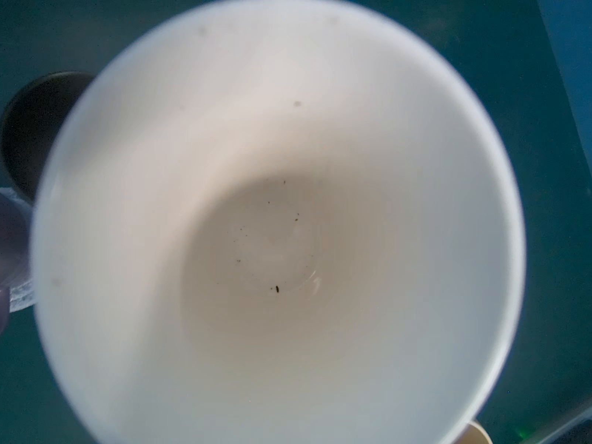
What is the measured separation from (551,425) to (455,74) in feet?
1.57

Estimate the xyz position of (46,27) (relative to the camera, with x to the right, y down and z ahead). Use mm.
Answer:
(-250, -181, 252)

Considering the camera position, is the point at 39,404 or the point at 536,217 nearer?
the point at 39,404

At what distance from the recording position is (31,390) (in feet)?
0.64

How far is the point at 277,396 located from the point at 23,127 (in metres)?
0.20

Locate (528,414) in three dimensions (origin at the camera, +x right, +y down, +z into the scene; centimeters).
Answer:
(31.7, 24.5, 33.5)

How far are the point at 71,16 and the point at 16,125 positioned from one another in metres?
0.20

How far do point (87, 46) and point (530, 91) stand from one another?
60.1cm

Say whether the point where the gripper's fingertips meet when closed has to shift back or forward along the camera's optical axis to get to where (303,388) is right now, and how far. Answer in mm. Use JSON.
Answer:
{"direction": "back", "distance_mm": 20}

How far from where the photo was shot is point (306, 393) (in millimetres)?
67

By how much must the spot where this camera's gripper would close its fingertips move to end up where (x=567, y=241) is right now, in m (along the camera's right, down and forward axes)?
(0.417, -0.030, 0.313)

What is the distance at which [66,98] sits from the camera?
6.13 inches

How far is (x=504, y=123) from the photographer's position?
402mm

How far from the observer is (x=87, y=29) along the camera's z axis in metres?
0.26

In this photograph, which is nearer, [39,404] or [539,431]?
[39,404]

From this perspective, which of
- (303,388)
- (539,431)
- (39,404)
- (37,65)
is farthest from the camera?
(539,431)

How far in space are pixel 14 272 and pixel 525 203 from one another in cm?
60.3

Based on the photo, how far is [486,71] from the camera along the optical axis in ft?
1.34

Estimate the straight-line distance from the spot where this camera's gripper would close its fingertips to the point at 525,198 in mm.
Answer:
467

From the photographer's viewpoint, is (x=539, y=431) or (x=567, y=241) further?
(x=567, y=241)

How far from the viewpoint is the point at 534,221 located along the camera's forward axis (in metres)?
0.39

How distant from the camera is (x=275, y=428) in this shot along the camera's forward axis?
6.2cm

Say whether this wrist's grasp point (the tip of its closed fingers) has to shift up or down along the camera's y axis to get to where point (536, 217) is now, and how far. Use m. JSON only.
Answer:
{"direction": "up", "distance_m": 0.064}

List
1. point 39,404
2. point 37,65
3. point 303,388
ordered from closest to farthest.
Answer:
point 303,388 → point 39,404 → point 37,65

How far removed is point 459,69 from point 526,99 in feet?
0.41

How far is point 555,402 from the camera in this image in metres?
0.35

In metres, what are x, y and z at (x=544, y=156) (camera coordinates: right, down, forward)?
(0.380, -0.091, 0.415)
